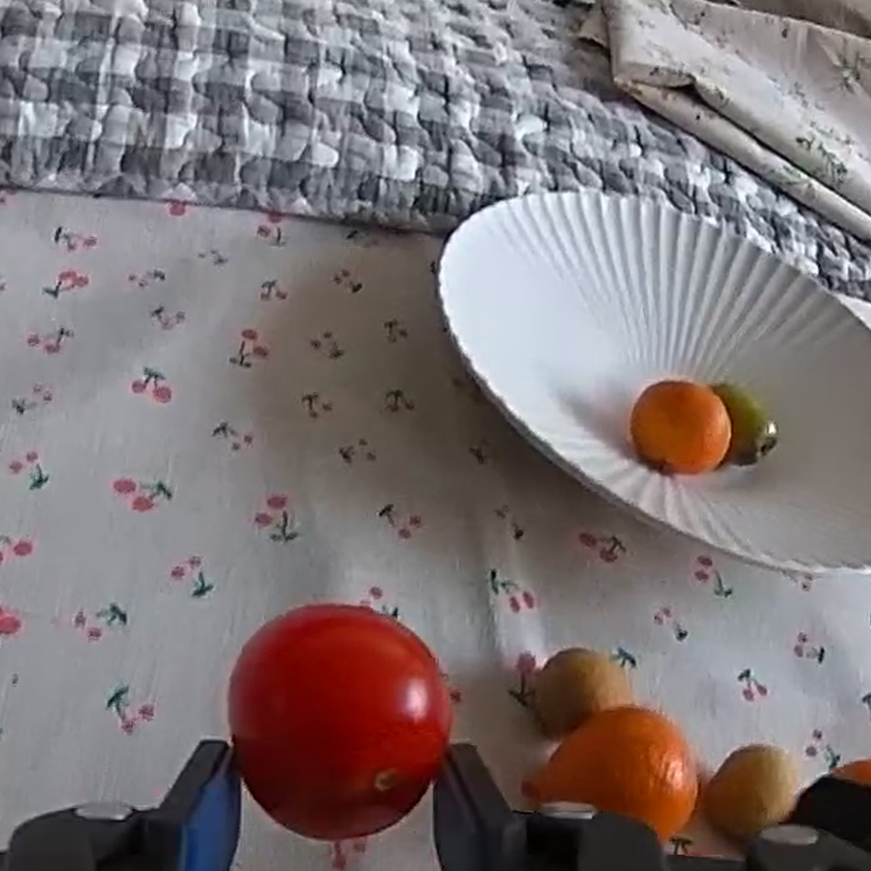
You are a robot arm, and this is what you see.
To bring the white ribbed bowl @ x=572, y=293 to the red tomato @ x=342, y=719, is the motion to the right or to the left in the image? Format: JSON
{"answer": "left"}
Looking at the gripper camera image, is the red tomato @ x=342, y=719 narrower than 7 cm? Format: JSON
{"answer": true}
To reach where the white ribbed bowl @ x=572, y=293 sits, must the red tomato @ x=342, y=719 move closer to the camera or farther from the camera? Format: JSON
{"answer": "farther"}
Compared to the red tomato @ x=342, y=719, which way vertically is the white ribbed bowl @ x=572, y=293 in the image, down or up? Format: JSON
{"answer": "up"}
